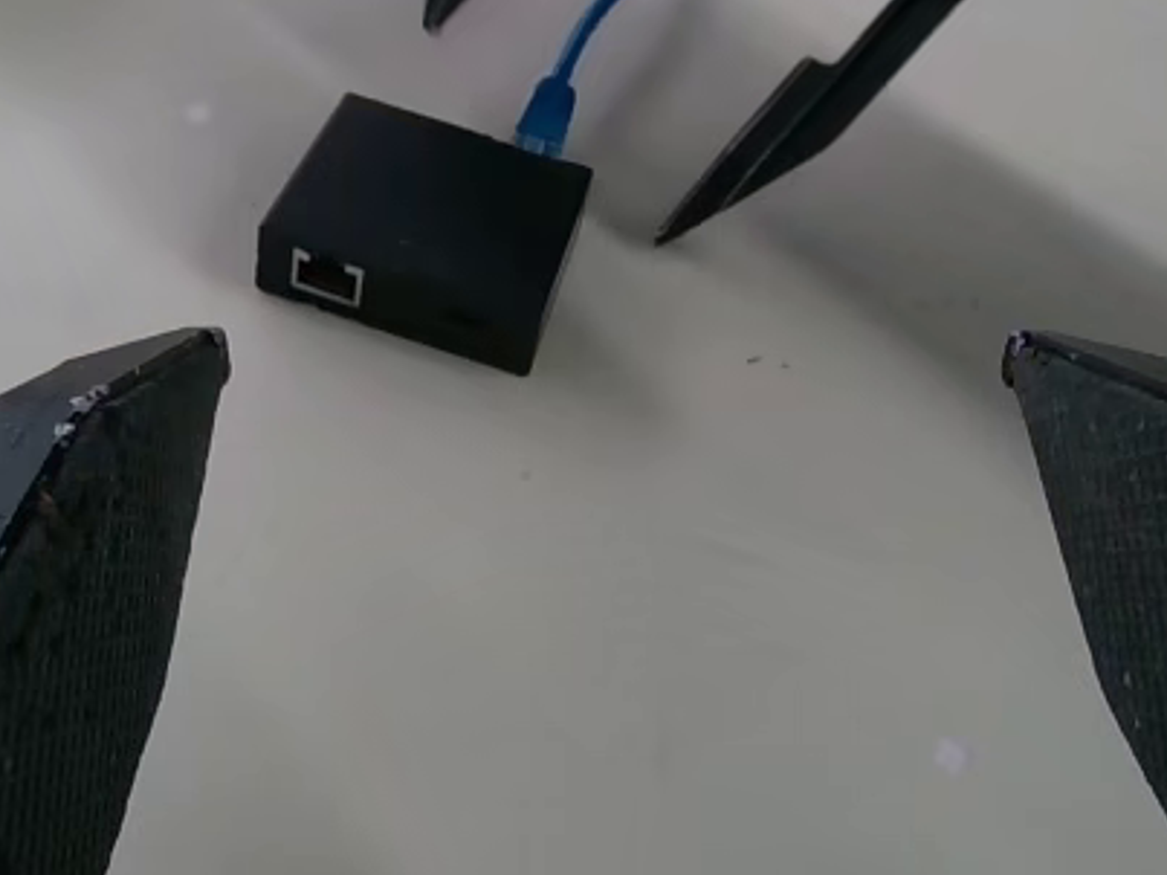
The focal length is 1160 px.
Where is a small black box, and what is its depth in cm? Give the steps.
Location: (415, 227)
Opposite edges: (287, 185), (560, 274)
Size in pixels = √((560 − 287)² + (274 − 185)²) = 287 px
Actual size ≈ 5.1 cm
Depth = focal length × actual size ÷ size in pixels = 1160 × 5.1 ÷ 287 = 20.6 cm
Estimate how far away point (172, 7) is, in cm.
25.0
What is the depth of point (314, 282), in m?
0.201
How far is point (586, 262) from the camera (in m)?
0.223
